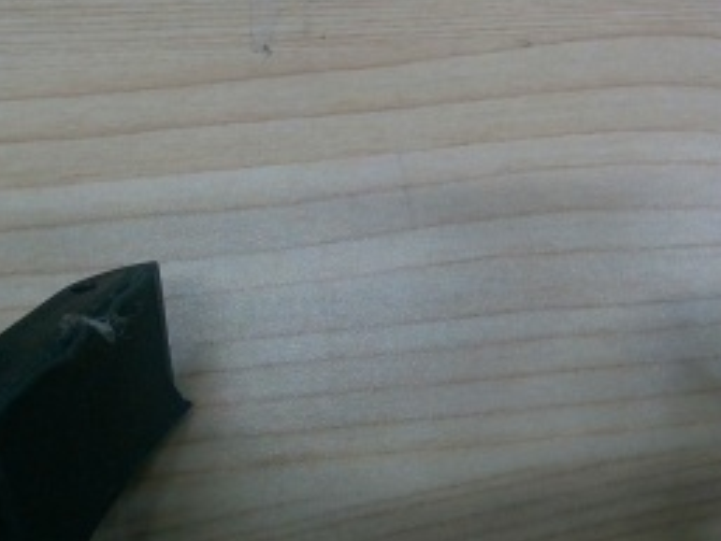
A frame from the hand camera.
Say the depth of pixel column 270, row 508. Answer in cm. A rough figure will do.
~9 centimetres

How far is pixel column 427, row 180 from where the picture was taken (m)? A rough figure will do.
~0.11 metres

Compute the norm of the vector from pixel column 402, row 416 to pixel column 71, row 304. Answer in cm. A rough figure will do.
~5 centimetres

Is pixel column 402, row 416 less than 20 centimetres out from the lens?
Yes

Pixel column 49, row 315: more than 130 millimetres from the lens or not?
No

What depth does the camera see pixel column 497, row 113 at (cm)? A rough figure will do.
~12 centimetres

